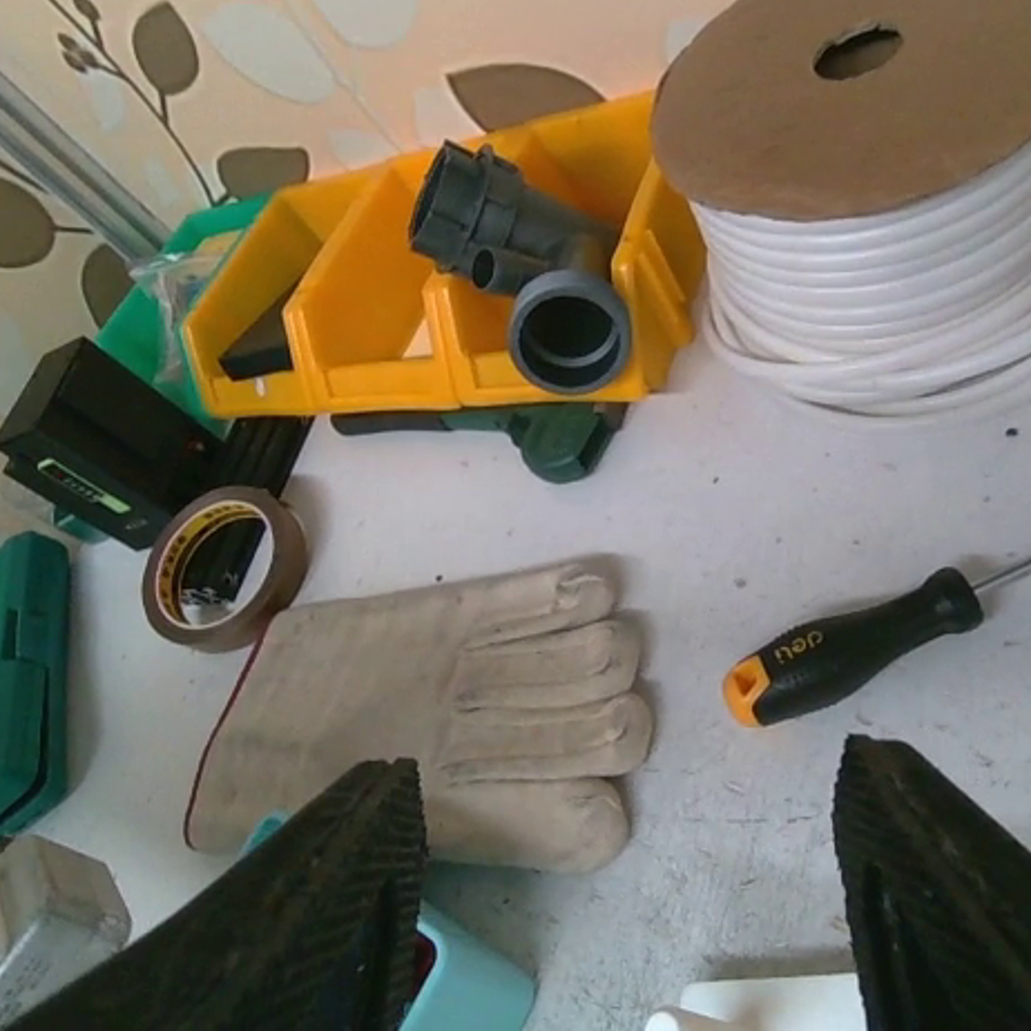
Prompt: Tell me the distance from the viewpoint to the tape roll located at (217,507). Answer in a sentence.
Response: Looking through the camera, the tape roll located at (217,507) is about 0.529 meters away.

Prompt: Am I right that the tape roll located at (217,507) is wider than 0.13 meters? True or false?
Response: False.

